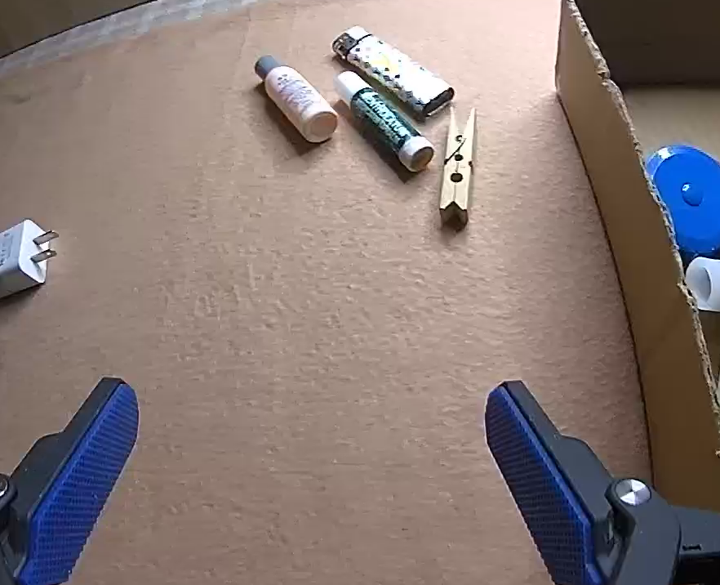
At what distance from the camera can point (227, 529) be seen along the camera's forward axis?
0.580 ft

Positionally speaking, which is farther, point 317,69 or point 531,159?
point 317,69

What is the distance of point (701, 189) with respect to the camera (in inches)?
6.68

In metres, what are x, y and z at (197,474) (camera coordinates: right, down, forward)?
(-0.064, 0.075, 0.188)

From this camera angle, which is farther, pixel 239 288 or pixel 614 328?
pixel 239 288

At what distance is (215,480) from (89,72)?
12.69 inches

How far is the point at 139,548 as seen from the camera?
0.581 feet

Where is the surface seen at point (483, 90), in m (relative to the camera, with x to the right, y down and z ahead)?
(0.066, -0.103, 0.241)

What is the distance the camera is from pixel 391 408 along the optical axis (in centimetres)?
18.7

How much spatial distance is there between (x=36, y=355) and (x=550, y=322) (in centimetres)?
24.8

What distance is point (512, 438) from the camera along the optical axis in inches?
4.02

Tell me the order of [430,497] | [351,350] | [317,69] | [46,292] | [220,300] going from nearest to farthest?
[430,497] < [351,350] < [220,300] < [46,292] < [317,69]

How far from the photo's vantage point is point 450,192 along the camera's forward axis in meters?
0.207

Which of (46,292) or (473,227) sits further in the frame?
(46,292)

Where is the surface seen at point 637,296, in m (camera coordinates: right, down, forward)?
(0.103, 0.004, 0.166)

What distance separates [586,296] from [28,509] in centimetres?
19.4

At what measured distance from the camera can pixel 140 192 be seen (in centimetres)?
25.7

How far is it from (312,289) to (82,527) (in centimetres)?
14.8

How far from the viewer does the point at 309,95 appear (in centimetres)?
23.6

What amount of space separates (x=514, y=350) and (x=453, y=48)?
0.174 meters

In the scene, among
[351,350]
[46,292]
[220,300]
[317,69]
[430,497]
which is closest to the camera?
[430,497]

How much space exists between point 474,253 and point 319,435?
9.6 cm

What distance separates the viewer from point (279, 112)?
26.1cm
